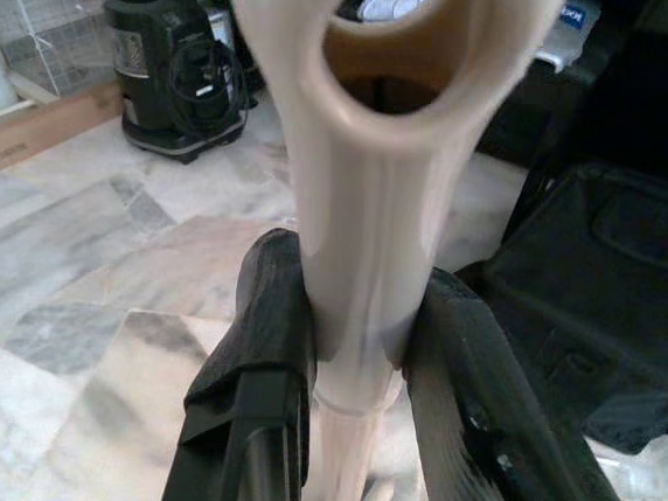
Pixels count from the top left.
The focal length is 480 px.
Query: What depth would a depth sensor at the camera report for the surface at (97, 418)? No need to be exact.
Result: 838 millimetres.
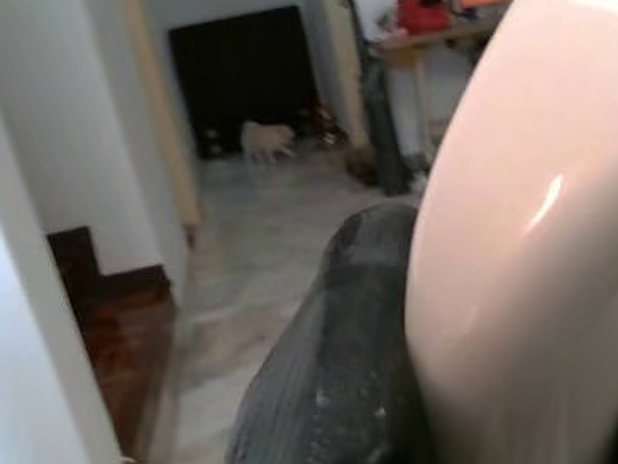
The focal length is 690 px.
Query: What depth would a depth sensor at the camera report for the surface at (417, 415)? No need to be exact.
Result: 60 millimetres.
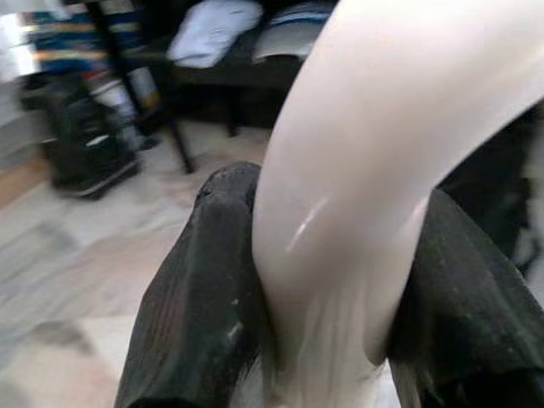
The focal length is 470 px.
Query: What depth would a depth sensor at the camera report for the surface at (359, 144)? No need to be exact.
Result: 75 millimetres.
